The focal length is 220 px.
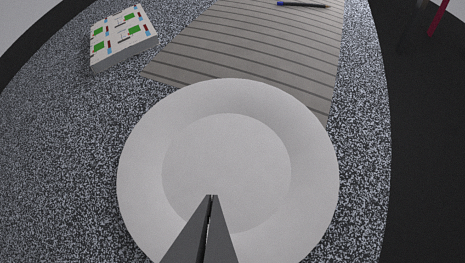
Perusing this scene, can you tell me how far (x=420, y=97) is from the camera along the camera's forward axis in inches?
44.28

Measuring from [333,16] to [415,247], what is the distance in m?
1.063

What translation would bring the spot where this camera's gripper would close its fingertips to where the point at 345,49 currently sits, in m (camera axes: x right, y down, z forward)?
(0.233, -0.207, 0.211)

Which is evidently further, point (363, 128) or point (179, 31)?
point (179, 31)

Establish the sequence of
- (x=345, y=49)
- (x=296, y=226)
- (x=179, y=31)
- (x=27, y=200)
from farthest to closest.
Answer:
(x=179, y=31) > (x=345, y=49) > (x=27, y=200) > (x=296, y=226)

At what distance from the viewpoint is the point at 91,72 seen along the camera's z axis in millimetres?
353

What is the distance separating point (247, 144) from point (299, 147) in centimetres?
6.3

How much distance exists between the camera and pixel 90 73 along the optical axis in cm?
35.1

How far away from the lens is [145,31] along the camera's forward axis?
14.58 inches

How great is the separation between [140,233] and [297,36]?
409 millimetres

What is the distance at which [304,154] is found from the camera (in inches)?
9.41

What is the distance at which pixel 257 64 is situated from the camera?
333 millimetres

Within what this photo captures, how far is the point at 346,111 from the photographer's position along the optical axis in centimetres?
28.1

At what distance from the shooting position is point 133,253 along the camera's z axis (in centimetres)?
19.3

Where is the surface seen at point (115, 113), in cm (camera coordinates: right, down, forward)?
(-17.7, -2.8, 29.5)

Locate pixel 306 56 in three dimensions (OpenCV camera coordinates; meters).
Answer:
(0.128, -0.128, 0.343)

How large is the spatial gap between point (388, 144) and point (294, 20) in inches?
12.46

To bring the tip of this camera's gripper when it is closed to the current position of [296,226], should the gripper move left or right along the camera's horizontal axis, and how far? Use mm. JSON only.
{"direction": "right", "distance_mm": 79}

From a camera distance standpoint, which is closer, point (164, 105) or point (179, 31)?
point (164, 105)

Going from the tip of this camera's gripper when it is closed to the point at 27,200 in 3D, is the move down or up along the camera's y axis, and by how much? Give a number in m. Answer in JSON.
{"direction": "down", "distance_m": 0.061}

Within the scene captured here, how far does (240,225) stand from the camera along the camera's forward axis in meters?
0.205

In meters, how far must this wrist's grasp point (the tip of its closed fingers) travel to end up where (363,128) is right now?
0.236

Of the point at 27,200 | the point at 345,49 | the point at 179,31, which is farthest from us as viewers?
the point at 179,31

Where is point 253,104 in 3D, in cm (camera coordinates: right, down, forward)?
(2.8, -3.5, 27.9)

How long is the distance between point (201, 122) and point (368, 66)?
1.053 feet

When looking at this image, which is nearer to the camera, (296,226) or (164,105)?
(296,226)

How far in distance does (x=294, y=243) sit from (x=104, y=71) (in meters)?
0.413
